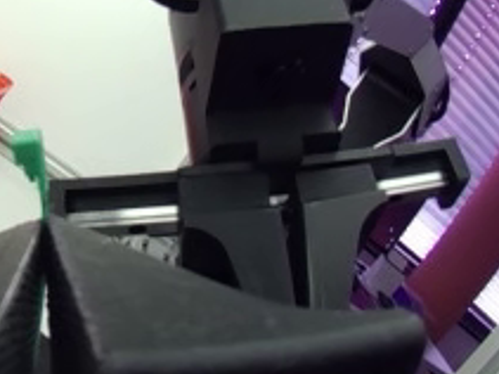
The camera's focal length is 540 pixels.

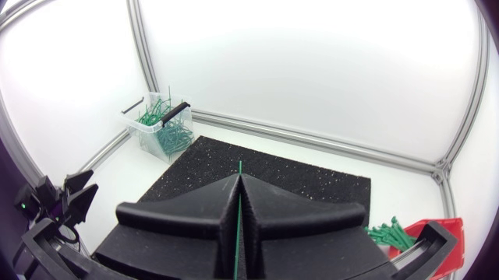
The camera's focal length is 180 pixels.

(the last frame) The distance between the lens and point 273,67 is 51 centimeters.
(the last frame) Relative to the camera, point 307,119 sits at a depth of 56 centimeters.
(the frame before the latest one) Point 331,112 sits 19 centimeters from the camera.
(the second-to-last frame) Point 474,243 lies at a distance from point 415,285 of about 31 centimeters.
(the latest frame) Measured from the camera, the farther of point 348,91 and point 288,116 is point 288,116.
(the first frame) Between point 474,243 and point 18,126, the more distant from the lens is point 474,243.
